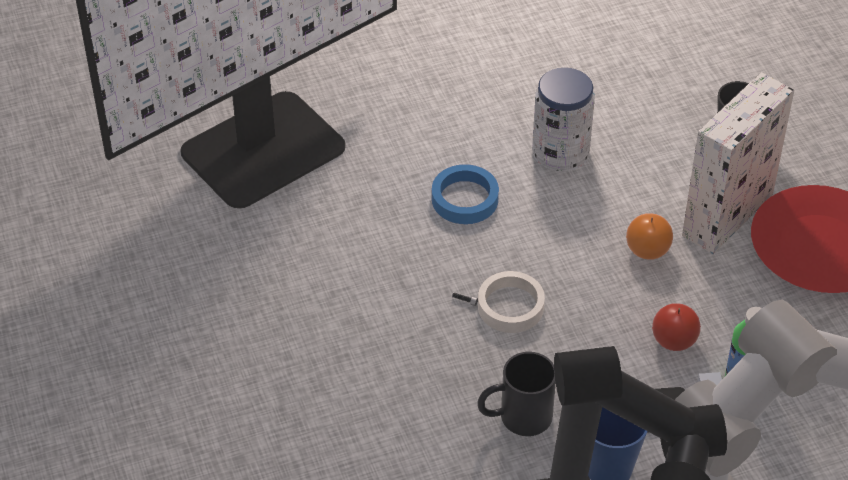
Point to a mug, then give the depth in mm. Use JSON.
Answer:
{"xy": [524, 394], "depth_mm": 2468}

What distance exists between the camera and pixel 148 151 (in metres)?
2.898

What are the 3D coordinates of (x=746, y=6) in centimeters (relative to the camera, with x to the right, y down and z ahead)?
(54.3, -39.3, 311.9)

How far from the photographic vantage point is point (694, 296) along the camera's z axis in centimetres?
270.2

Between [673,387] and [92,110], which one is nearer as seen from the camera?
[673,387]

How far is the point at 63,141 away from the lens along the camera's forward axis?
2913mm

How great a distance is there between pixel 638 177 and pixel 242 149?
616 millimetres

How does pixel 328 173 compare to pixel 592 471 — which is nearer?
pixel 592 471

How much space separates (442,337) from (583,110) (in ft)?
1.359

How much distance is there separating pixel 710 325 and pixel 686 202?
0.240 meters

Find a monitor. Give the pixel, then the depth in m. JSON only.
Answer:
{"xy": [208, 65], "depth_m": 2.688}

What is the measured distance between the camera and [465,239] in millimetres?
2776

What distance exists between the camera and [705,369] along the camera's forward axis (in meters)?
2.614

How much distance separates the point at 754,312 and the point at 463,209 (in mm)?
502

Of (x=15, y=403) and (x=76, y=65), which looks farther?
(x=76, y=65)

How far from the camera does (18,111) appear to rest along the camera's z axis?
295.7 cm

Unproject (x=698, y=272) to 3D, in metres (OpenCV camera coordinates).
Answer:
(0.405, 0.048, 2.732)

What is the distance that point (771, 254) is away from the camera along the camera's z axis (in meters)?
2.739

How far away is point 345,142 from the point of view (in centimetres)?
291.0
